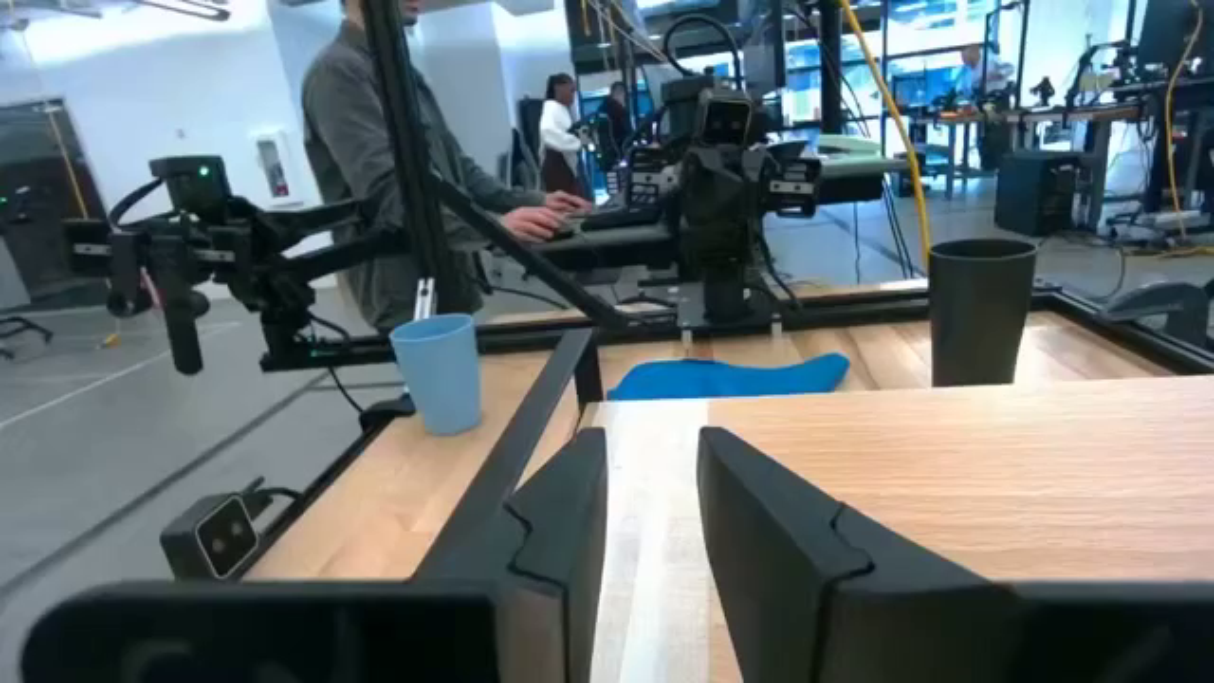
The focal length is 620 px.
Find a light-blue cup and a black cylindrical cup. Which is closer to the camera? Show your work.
Light-blue cup: at (437, 340), depth ≈ 55.4 cm
Black cylindrical cup: at (979, 281), depth ≈ 48.8 cm
Comparison: 48.8 < 55.4
Closer to the camera: black cylindrical cup
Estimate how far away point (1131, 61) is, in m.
4.20
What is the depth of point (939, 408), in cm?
21.5
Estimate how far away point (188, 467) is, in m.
2.49
